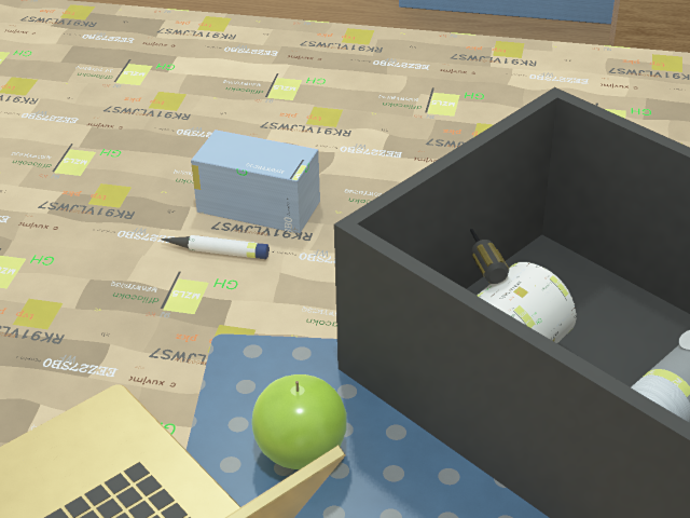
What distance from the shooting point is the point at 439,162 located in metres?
1.07

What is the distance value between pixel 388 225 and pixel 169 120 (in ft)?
1.63

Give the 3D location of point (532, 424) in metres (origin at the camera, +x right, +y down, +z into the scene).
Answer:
(0.145, 0.129, 0.930)

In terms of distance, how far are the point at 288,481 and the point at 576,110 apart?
0.54 metres

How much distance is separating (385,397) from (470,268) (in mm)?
178

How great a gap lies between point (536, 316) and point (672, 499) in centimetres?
22.6

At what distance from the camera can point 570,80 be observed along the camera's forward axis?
4.902 feet

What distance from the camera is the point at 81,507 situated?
0.97 m

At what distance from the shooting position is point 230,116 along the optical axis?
144.6 cm

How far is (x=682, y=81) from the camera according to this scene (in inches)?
58.55

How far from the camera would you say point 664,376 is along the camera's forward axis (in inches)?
39.87

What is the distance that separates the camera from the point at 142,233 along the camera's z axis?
127.0 cm

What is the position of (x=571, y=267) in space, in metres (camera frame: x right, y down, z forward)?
(0.229, 0.008, 1.211)

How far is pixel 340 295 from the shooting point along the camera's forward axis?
1045 mm

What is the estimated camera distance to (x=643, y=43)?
2435 mm

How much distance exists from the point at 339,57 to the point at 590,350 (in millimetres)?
601

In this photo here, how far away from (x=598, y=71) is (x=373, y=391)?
0.63m

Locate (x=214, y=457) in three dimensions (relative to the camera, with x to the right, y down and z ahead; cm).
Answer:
(-11.3, 17.1, 102.7)
